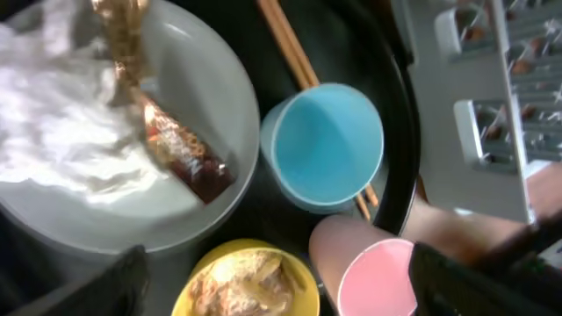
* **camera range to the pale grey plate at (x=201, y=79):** 23.0 centimeters
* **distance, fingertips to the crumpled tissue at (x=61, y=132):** 19.7 centimeters
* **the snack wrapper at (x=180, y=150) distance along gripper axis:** 12.5 centimeters
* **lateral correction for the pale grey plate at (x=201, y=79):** left
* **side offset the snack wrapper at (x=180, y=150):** left by 7.6 centimeters
